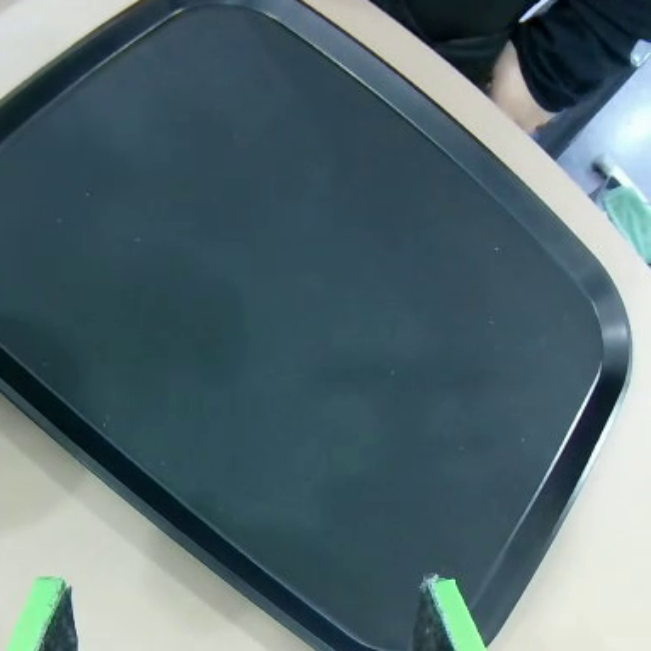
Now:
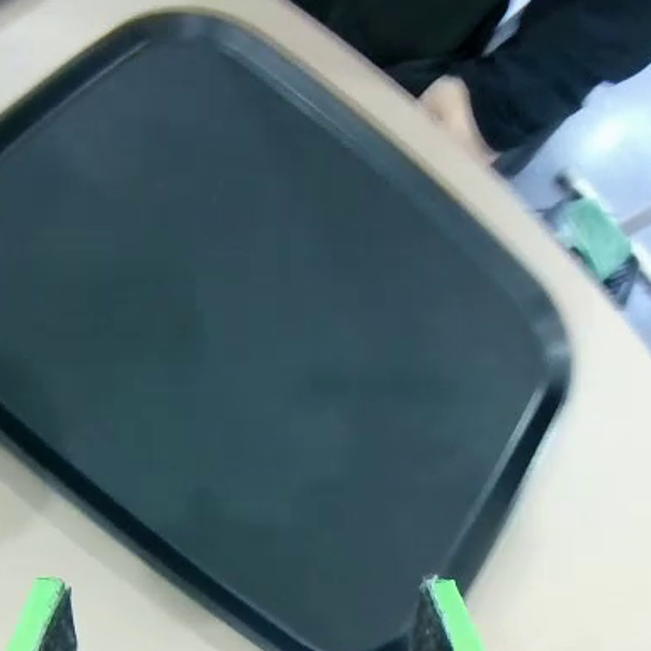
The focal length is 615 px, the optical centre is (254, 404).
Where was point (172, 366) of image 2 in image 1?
[213, 338]
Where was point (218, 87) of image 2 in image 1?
[260, 51]
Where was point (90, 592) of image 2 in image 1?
[120, 577]
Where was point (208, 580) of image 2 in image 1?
[248, 567]
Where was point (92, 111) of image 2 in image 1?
[129, 73]
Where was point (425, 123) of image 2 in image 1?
[474, 94]
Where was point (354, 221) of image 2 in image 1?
[404, 191]
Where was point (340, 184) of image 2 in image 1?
[389, 153]
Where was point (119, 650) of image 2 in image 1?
[152, 641]
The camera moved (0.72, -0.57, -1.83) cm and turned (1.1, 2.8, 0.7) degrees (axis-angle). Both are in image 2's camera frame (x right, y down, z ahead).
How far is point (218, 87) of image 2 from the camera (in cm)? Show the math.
In image 1: (260, 51)
Lens distortion: too large to triangulate
Depth by eye: about 32.7 cm
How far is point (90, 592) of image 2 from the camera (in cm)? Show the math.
In image 1: (120, 577)
Lens distortion: too large to triangulate
Depth by eye: about 26.6 cm
